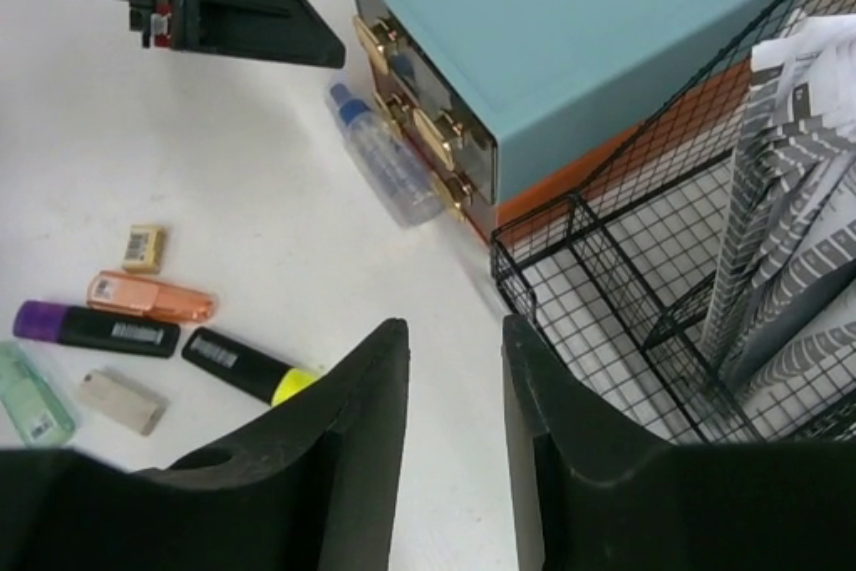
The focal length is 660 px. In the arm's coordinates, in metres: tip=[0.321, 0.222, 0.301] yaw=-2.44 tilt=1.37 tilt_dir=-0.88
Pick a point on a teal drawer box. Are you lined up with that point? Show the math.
Teal drawer box: pixel (536, 14)
Spot straight below the gripper: (464, 498)
Offset right in the picture ≈ 0.041 m
Offset up in the picture ≈ 0.230 m
Picture right, in the arm's axes = (cos(yaw), sin(yaw)) = (cos(-2.44), sin(-2.44)) = (-0.764, -0.645)
Picture up, in the arm's axes = (-sin(yaw), cos(yaw)) = (0.645, -0.764)
Move = offset right × picture right + offset up × picture up = 0.041 × (-0.764, -0.645) + 0.230 × (0.645, -0.764) = (0.117, -0.202) m
Goal = tip + move = (0.321, 0.222) + (0.117, -0.202) = (0.438, 0.020) m
Length of the move = √(0.117² + (-0.202)²) = 0.233 m
Lined up (within 0.02 m)? 0.233 ≥ 0.02, so no
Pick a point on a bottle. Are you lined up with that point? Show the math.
Bottle: pixel (392, 166)
Spot straight below the gripper: (464, 498)
Offset right in the picture ≈ -0.050 m
Offset up in the picture ≈ 0.216 m
Picture right, in the arm's axes = (cos(yaw), sin(yaw)) = (cos(-2.44), sin(-2.44)) = (-0.764, -0.645)
Picture up, in the arm's axes = (-sin(yaw), cos(yaw)) = (0.645, -0.764)
Move = offset right × picture right + offset up × picture up = -0.050 × (-0.764, -0.645) + 0.216 × (0.645, -0.764) = (0.178, -0.133) m
Goal = tip + move = (0.321, 0.222) + (0.178, -0.133) = (0.499, 0.089) m
Length of the move = √(0.178² + (-0.133)²) = 0.222 m
Lined up (within 0.02 m)? 0.222 ≥ 0.02, so no
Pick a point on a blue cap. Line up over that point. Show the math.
Blue cap: pixel (350, 106)
Spot straight below the gripper: (464, 498)
Offset right in the picture ≈ -0.083 m
Offset up in the picture ≈ 0.269 m
Picture right, in the arm's axes = (cos(yaw), sin(yaw)) = (cos(-2.44), sin(-2.44)) = (-0.764, -0.645)
Picture up, in the arm's axes = (-sin(yaw), cos(yaw)) = (0.645, -0.764)
Move = offset right × picture right + offset up × picture up = -0.083 × (-0.764, -0.645) + 0.269 × (0.645, -0.764) = (0.237, -0.152) m
Goal = tip + move = (0.321, 0.222) + (0.237, -0.152) = (0.558, 0.070) m
Length of the move = √(0.237² + (-0.152)²) = 0.282 m
Lined up before moving (within 0.02 m)? 0.282 ≥ 0.02, so no
